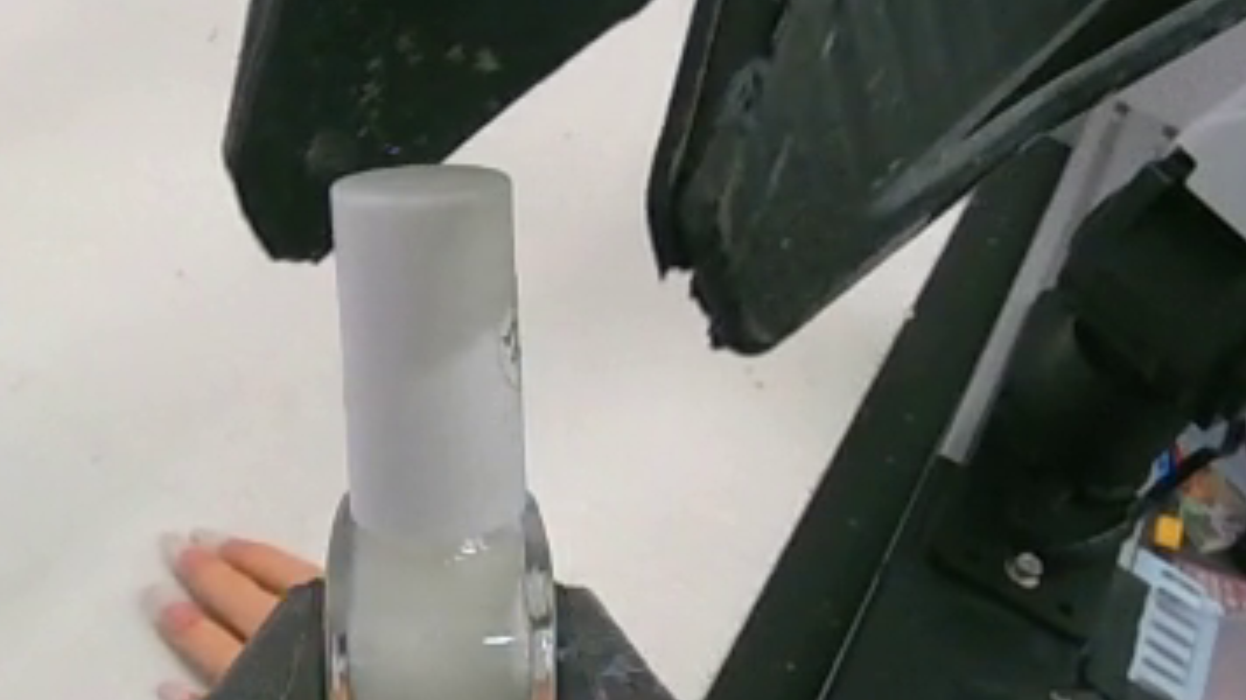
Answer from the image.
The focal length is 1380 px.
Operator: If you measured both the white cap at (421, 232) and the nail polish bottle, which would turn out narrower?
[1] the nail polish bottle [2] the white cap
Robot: 2
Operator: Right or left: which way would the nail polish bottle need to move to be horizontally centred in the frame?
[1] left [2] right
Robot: 2
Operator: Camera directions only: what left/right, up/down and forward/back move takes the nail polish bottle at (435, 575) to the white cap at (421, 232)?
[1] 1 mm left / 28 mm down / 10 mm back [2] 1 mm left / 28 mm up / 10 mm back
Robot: 2
